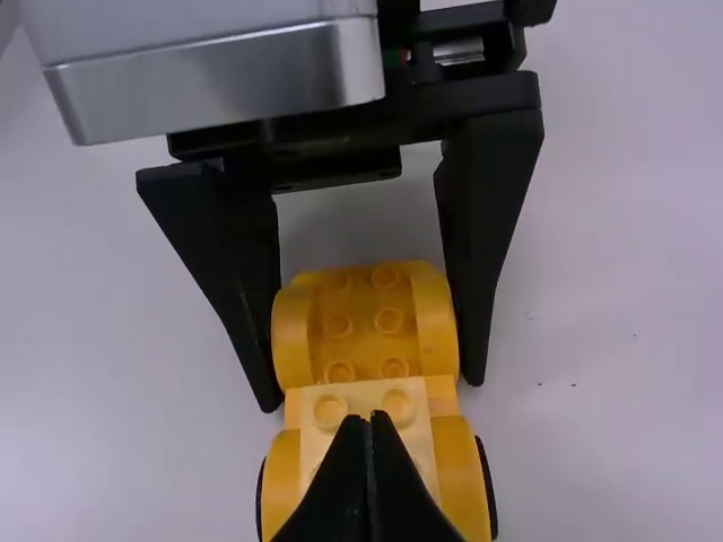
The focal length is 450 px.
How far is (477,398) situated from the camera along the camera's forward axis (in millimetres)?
148

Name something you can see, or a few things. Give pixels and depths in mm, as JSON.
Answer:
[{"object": "pale block", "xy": [407, 416], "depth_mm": 108}]

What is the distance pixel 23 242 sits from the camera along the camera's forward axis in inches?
8.14

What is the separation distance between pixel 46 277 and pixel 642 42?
12.37 inches

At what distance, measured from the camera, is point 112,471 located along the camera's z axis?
149 mm

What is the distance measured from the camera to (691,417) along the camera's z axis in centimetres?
13.7

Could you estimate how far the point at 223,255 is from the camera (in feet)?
0.382

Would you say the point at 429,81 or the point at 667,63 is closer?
the point at 429,81

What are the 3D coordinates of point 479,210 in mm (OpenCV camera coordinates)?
(30, -17, 113)

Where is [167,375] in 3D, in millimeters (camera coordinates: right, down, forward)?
(-73, 37, 164)

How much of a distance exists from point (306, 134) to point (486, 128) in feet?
0.140

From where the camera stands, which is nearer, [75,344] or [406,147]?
[75,344]

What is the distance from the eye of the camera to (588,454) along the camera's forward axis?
0.444 feet

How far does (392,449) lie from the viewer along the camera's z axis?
7.4 centimetres

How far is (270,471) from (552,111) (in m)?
0.200

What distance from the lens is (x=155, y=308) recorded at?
18.0 centimetres

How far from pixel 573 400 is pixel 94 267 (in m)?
0.199

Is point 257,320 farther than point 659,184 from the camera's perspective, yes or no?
No
